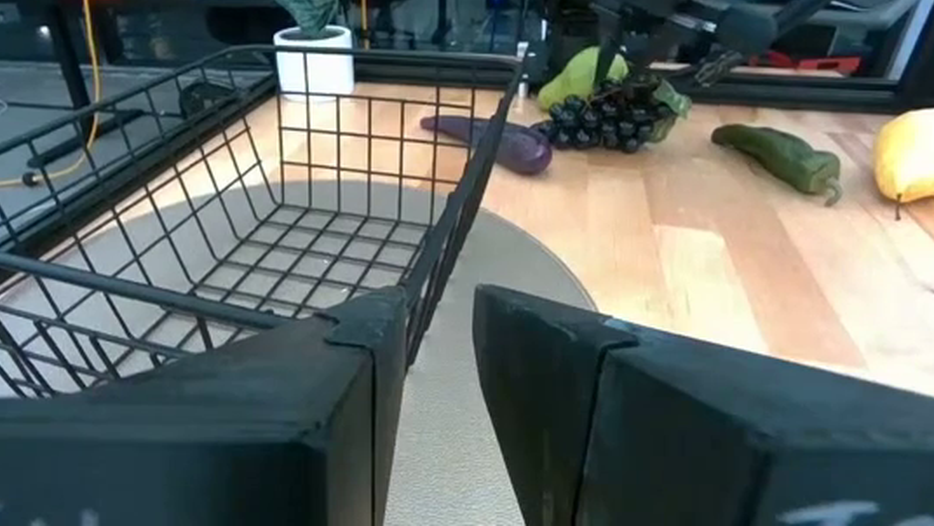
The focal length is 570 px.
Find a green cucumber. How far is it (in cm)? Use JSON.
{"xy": [809, 168], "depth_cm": 47.8}
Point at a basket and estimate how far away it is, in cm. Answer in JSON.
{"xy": [255, 204], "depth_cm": 49.0}
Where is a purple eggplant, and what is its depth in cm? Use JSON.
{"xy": [521, 148], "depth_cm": 52.9}
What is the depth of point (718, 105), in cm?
68.7
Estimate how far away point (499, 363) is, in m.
0.09
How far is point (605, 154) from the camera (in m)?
0.58
